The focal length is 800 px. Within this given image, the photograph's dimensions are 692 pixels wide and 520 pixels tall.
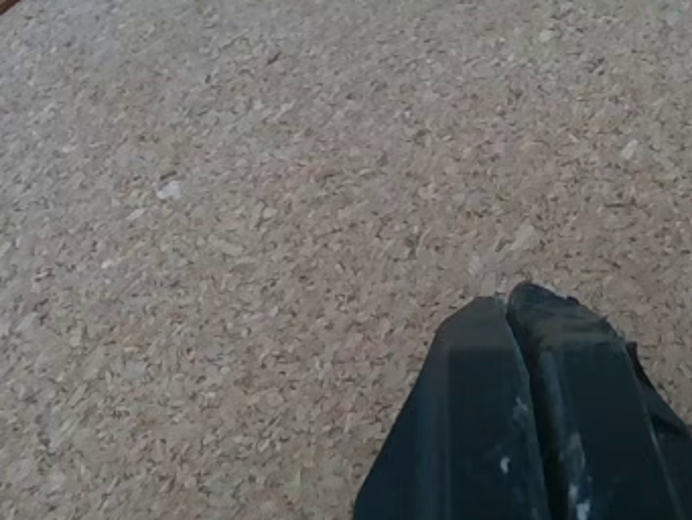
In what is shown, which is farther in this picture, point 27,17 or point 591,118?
point 27,17

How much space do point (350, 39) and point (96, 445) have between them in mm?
92

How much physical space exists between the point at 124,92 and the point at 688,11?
0.112m

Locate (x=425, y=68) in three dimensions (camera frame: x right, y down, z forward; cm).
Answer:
(1.5, -3.6, 15.1)

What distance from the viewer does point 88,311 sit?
127mm

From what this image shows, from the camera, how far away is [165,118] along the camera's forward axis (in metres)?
0.156

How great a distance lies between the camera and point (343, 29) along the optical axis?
0.165m

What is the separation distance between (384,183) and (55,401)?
5.9 centimetres

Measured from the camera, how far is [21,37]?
0.617 feet

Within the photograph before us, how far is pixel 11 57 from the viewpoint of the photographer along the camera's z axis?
183mm

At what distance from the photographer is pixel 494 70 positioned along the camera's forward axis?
146 millimetres

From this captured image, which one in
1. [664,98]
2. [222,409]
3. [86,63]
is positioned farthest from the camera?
[86,63]

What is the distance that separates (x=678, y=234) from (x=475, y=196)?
3.2cm

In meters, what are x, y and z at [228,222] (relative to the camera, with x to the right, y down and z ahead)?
(-0.019, -0.006, 0.134)

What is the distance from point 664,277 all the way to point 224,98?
90 millimetres

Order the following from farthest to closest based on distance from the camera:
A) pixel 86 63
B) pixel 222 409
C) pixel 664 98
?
pixel 86 63 > pixel 664 98 > pixel 222 409

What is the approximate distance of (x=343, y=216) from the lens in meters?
0.129

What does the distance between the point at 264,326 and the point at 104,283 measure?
3.0 cm

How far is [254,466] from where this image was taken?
104 mm

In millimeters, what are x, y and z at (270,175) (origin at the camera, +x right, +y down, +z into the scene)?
(-12, -14, 139)

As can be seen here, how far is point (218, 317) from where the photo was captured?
0.397ft

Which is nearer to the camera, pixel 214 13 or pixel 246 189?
pixel 246 189
